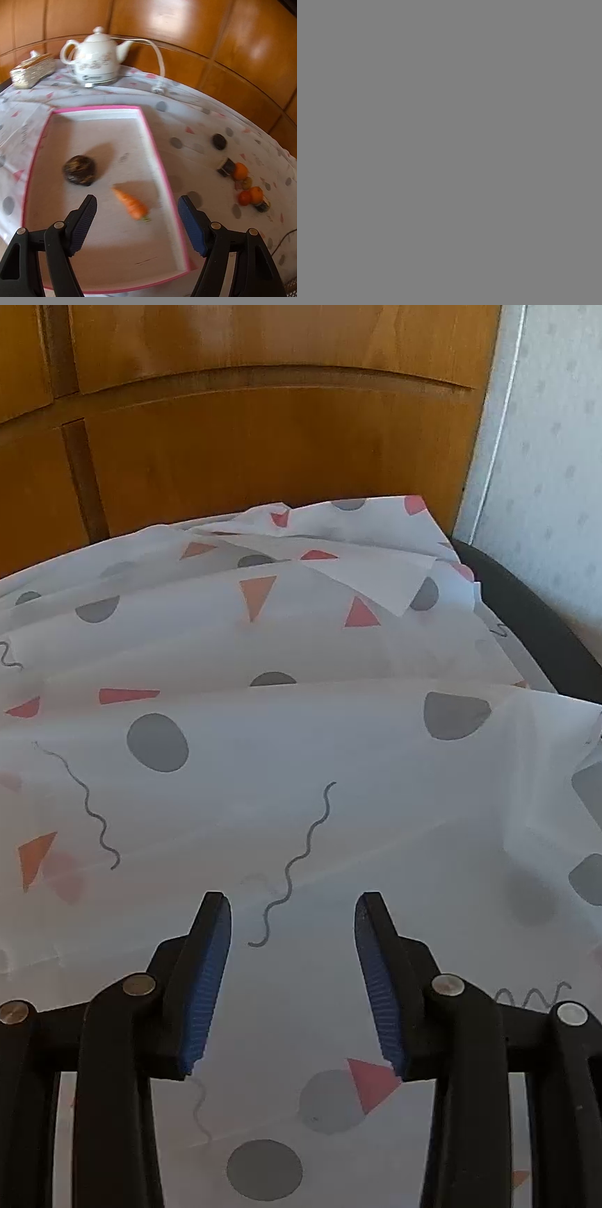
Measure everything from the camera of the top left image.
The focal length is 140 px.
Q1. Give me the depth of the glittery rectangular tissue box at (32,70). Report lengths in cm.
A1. It's about 32.2 cm away.

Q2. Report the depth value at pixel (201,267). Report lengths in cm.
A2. I'd say 13.3 cm.

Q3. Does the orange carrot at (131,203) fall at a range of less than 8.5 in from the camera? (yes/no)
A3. yes

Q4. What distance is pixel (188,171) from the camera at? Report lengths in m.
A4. It's roughly 0.242 m from the lens.

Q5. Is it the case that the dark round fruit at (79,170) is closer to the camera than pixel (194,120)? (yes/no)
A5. yes

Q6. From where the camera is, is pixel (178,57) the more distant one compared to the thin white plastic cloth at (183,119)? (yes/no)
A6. yes

